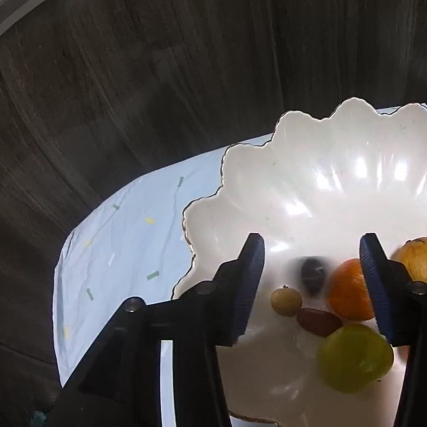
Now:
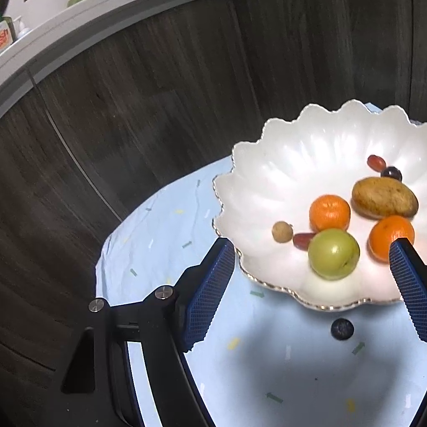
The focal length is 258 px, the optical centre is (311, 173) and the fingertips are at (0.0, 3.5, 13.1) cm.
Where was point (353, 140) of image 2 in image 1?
[405, 162]
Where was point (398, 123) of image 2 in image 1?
out of view
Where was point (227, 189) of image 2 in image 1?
[206, 225]
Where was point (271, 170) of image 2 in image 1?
[280, 191]
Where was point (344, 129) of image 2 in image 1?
[395, 145]
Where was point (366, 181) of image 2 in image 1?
[423, 248]
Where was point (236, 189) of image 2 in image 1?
[221, 224]
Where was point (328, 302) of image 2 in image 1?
out of view
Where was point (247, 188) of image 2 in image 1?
[240, 218]
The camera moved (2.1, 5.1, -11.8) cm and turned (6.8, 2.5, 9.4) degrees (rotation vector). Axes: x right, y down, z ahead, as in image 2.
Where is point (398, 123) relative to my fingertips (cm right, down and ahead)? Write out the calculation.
Match in image 1: out of view, so can't triangulate
Depth by eye: about 33.5 cm
Right of the camera: about 11.9 cm
Down from the camera: about -6.9 cm
Offset = (right, down, depth) - fingertips = (11.9, -6.9, 33.5) - (0.0, 3.5, 13.1) = (11.9, -10.4, 20.4) cm
Between the fingers? no
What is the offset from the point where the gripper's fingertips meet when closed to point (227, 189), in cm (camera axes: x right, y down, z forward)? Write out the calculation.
Match in image 1: (206, 225)
Lens distortion: large, but it mostly cancels out here
Corrected for the turn = (206, 225) rotated by (-6.8, -2.5, -9.4) degrees = (202, 278)
Parallax in y = 278 - 189 = 89 px
Pixels from centre = 278 - 173 = 105 px
Depth = (focal length * move down - pixels from centre * move ahead) / parallax = (258 * 5.1 - 105 * (-11.8)) / 89 = (1315.8 - (-1239)) / 89 = 2554.8 / 89 = 28.7 cm
Right of the camera: about -9.8 cm
Down from the camera: about 1.8 cm
Offset = (right, down, depth) - fingertips = (-9.8, 1.8, 28.7) - (0.0, 3.5, 13.1) = (-9.8, -1.7, 15.6) cm
Between the fingers? no
